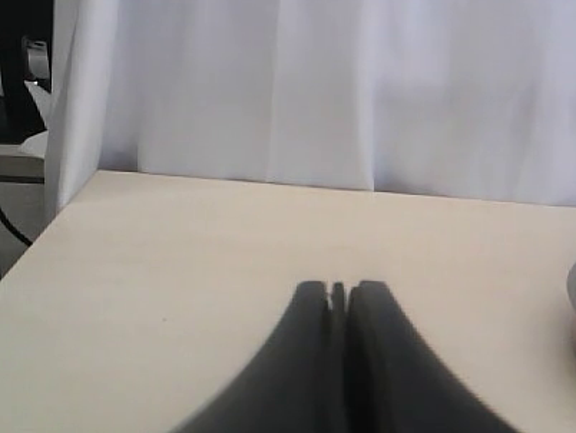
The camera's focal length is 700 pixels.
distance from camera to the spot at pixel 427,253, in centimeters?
The depth is 59.8 cm.

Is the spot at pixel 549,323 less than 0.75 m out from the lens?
yes

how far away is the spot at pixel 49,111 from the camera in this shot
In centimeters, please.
About 75.0 cm.

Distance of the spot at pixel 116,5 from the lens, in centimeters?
I'd say 64.5 cm.

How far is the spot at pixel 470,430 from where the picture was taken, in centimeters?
Roughly 7.4 cm from the viewpoint.

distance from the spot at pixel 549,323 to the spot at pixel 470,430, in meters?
It comes to 0.463 m.

